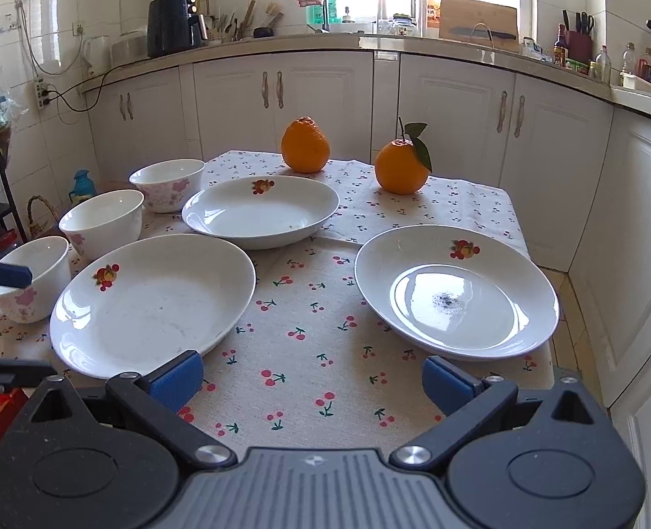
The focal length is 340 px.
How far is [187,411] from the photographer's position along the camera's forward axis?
18.9cm

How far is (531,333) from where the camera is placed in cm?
23.0

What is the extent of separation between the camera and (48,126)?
1238 mm

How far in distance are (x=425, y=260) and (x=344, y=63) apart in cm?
95.0

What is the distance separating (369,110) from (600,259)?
36.27 inches

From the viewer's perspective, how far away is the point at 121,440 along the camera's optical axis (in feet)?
0.17

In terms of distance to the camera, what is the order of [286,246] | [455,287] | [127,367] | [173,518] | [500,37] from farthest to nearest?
[500,37], [286,246], [455,287], [127,367], [173,518]

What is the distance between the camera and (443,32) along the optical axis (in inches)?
44.94

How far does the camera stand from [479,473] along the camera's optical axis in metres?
0.05

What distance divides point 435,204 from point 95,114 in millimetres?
1891

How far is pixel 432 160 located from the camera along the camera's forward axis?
1090 mm

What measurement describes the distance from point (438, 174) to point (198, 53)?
102.8cm

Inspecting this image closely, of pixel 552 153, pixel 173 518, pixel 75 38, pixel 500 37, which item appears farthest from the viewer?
pixel 75 38

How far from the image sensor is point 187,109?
128.5 centimetres

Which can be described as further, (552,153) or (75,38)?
(75,38)

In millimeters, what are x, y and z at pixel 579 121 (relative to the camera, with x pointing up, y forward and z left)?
(471, 807, -828)

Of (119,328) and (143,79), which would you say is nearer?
(119,328)

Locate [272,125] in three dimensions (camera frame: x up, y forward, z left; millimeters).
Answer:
(532, 1217, 197)

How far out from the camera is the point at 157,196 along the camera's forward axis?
39.6 centimetres

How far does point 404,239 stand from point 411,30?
133.3 cm

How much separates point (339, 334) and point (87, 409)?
0.682ft

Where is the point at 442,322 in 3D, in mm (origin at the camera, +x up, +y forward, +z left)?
(-46, 261, -94)
